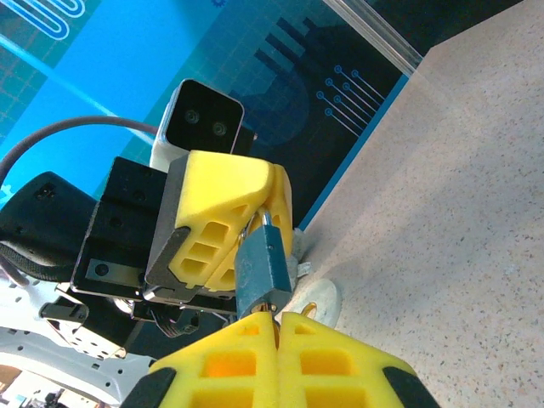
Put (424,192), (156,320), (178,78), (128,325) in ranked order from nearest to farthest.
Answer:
(156,320) → (128,325) → (424,192) → (178,78)

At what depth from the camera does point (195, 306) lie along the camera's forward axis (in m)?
0.166

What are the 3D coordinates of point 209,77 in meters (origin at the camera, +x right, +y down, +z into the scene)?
(-0.137, -0.279, 0.714)

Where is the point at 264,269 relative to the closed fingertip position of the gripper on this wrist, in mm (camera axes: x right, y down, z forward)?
(-4, -16, 7)

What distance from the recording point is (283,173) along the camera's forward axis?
12.3 cm

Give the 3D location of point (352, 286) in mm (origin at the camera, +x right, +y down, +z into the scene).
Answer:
(107, 106, 448)

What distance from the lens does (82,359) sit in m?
0.404

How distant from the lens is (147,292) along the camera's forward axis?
15.2 centimetres

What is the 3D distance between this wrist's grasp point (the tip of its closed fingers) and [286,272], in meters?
0.017

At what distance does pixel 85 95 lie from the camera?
66.8 centimetres

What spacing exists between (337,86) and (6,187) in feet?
2.413

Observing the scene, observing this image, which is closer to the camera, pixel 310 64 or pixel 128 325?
pixel 128 325

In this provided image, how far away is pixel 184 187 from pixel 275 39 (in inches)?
27.77

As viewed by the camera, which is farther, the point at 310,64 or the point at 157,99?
the point at 310,64

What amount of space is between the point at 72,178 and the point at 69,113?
0.132 metres

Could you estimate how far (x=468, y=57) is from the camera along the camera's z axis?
1.806 feet

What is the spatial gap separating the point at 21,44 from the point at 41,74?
0.198ft

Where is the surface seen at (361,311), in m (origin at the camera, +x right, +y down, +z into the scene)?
(0.107, 0.125, 0.400)

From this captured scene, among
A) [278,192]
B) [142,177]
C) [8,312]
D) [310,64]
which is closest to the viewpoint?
[278,192]

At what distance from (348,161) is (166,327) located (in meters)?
0.659

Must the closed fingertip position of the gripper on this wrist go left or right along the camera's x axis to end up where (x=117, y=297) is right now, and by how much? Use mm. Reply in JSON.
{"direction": "left", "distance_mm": 77}

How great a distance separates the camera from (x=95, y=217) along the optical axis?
0.158m

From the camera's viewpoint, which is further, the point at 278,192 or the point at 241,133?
the point at 241,133

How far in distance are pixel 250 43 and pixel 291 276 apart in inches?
19.89

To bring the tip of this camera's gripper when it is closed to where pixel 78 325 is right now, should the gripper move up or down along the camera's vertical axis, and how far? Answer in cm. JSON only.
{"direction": "down", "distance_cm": 5.8}

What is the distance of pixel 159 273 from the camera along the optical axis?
138 millimetres

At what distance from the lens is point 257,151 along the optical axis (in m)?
0.754
